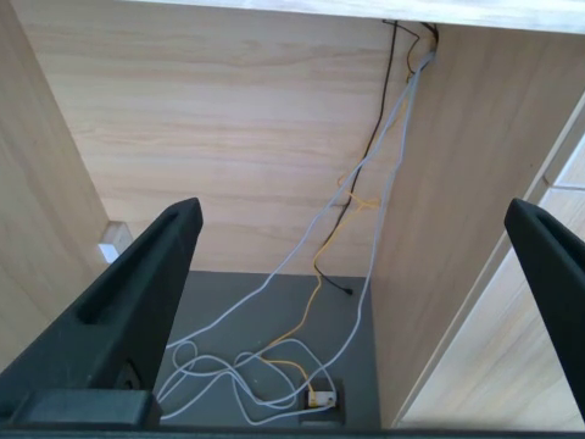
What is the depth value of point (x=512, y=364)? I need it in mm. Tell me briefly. About 580 mm from the camera.
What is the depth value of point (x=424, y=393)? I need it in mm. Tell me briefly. About 689 mm from the camera.
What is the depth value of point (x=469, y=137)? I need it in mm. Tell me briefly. About 532 mm from the camera.
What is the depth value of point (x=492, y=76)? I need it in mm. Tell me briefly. About 474 mm from the camera.
